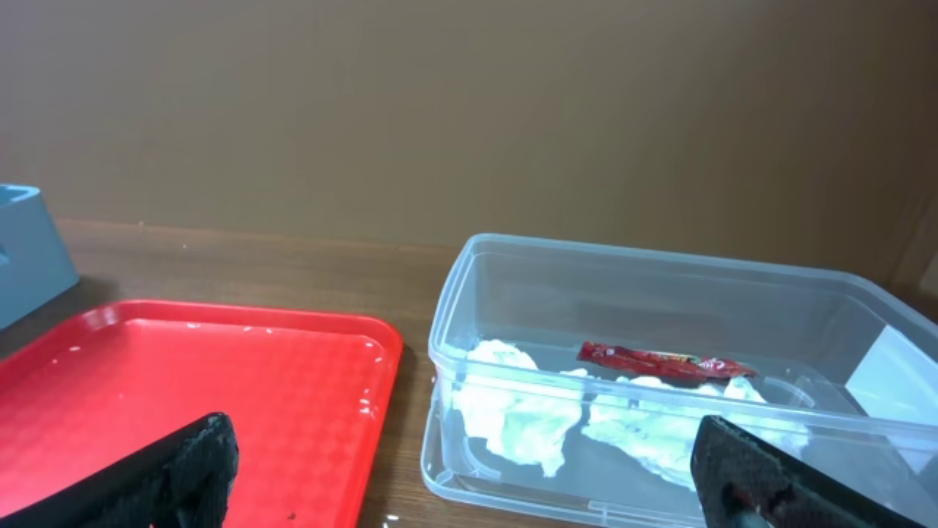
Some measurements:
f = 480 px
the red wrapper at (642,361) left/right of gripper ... Right.
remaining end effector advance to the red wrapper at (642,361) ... 9.8in.
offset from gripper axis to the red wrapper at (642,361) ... Right: 5.7in, then down: 6.5in.
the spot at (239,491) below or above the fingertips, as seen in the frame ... Below.
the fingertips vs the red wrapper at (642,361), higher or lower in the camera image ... Lower.
